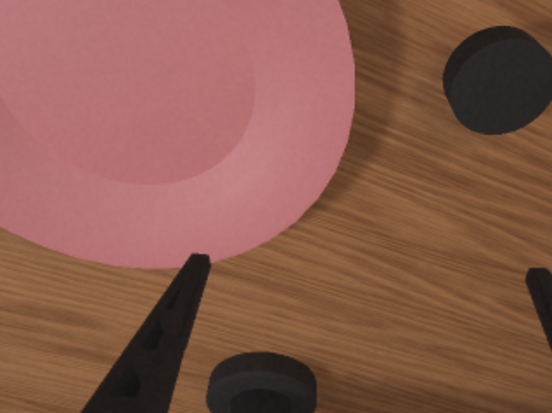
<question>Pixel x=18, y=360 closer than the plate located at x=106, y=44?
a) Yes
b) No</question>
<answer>b) No</answer>
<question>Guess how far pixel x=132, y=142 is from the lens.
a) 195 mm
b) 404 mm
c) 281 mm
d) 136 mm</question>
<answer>c) 281 mm</answer>
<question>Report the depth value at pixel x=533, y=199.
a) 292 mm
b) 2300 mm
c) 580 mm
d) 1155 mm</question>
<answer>a) 292 mm</answer>
